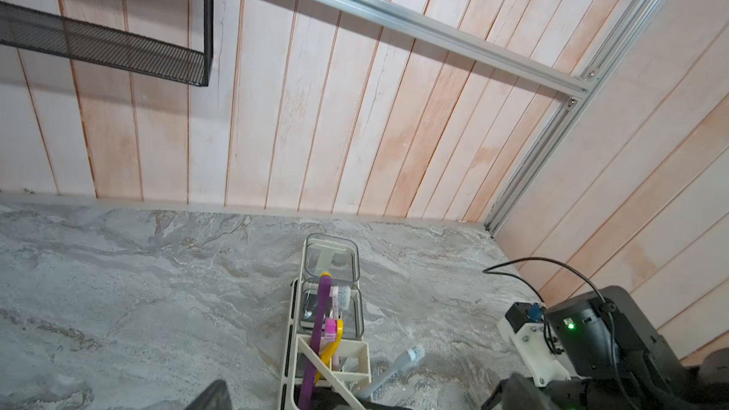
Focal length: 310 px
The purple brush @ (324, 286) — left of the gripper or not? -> Yep.
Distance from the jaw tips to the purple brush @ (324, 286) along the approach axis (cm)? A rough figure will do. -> 18 centimeters.
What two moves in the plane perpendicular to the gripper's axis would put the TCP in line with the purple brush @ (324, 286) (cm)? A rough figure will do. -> Left by 4 centimeters, then down by 11 centimeters.
